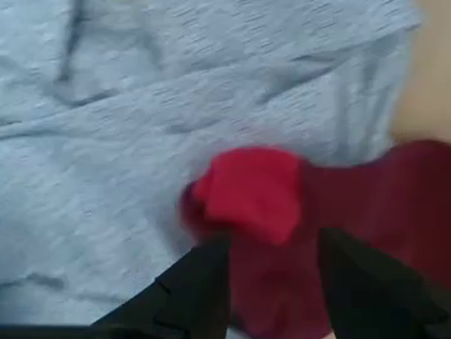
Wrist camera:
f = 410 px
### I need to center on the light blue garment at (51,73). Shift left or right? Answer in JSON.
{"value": "left"}

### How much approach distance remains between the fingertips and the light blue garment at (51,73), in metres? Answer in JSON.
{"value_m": 0.039}

